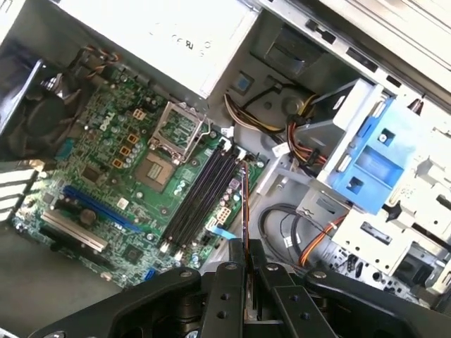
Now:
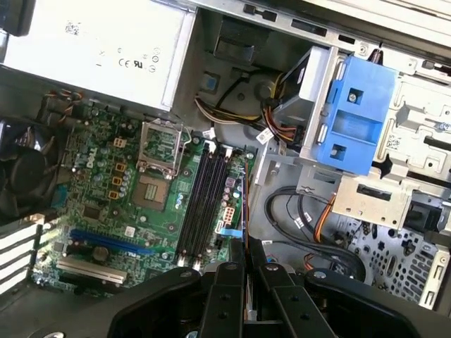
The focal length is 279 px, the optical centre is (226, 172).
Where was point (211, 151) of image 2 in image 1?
[225, 149]
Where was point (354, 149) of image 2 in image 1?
[371, 187]
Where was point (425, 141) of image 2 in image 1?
[437, 199]
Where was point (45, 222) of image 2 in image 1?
[43, 170]
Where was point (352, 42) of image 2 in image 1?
[398, 86]
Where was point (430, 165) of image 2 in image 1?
[435, 222]
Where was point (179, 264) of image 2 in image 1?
[161, 249]
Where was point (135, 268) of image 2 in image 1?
[117, 241]
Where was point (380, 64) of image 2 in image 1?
[418, 114]
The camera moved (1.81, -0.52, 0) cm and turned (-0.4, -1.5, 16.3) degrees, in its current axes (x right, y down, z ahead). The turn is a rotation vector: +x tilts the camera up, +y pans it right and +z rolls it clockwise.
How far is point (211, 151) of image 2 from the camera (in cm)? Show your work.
Match in image 1: (225, 149)
Lens distortion: small
Without the rotation = (225, 149) rotated by (0.4, 1.5, -16.3) degrees = (226, 147)
Shift in x = 226 - 211 = 15 px
Pixels from centre = 226 - 226 = 0 px
Depth = (focal length * move right - pixels from centre * move ahead) / shift = (279 * 1.81 - 0 * 0) / 15 = (504.99 - 0) / 15 = 504.99 / 15 = 33.7 cm
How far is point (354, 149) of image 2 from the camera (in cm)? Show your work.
Match in image 1: (371, 187)
Lens distortion: small
Without the rotation = (371, 187) rotated by (0.4, 1.5, -16.3) degrees = (378, 142)
Shift in x = 378 - 354 = 24 px
Pixels from centre = 378 - 226 = 152 px
Depth = (focal length * move right - pixels from centre * move ahead) / shift = (279 * 1.81 - 152 * 0) / 24 = (504.99 - 0) / 24 = 504.99 / 24 = 21.0 cm
